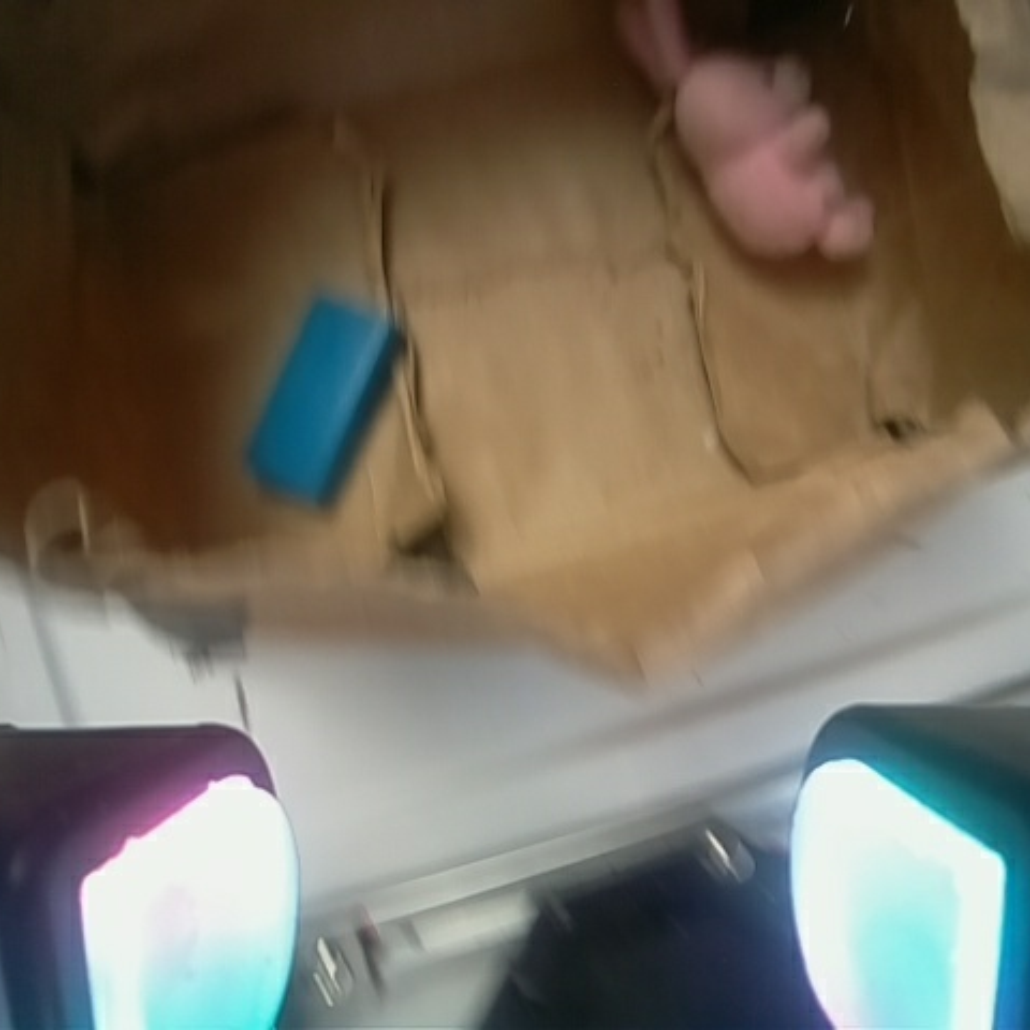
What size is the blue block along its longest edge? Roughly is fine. 65 millimetres.
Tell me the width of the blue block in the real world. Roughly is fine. Around 32 millimetres, I'd say.
